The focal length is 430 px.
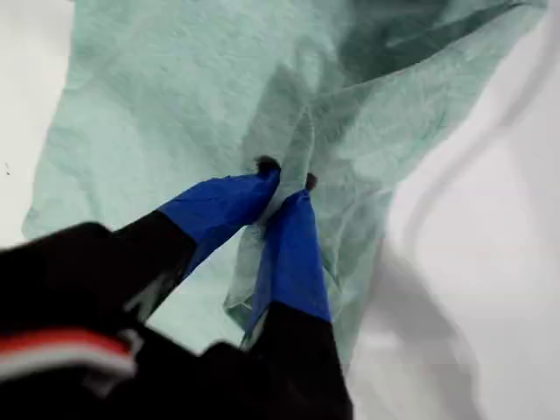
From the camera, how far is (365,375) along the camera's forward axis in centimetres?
27.1

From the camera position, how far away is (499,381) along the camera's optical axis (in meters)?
0.242

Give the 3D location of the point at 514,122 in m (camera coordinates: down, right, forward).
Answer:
(-0.040, 0.106, 0.194)

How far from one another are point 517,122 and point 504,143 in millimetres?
10

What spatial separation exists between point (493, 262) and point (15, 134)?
0.341 meters

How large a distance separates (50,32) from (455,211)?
27.3 cm

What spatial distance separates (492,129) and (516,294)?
0.089 m

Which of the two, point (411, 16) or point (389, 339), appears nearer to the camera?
point (411, 16)

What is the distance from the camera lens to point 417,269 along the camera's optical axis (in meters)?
0.238

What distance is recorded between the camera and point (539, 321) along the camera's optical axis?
0.735ft

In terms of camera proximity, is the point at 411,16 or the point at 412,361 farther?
the point at 412,361

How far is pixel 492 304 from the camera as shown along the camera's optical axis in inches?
9.08

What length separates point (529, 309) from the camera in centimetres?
22.4

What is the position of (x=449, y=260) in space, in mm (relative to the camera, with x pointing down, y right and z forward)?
(26, 92, 231)

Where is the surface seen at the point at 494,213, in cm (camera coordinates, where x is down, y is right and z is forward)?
(0.1, 10.7, 21.3)

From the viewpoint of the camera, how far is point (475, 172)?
20.7 cm

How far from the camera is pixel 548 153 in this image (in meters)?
0.195

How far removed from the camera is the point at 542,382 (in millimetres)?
234

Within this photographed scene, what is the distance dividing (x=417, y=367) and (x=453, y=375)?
0.020m
